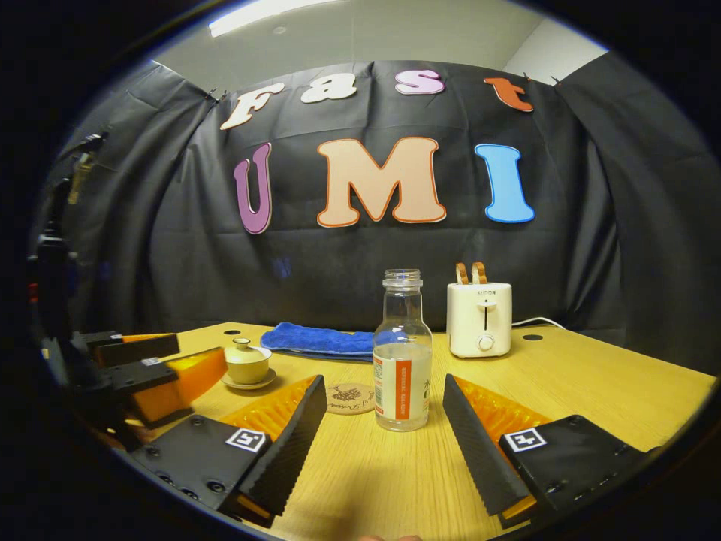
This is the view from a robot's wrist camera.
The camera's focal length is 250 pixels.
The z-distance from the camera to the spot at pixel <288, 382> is 356 millimetres.
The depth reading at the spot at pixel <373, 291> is 677 millimetres.
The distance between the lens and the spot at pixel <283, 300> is 752 millimetres.
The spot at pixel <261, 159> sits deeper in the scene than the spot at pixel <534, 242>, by 152 millimetres.
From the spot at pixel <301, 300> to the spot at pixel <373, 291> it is 235 millimetres.
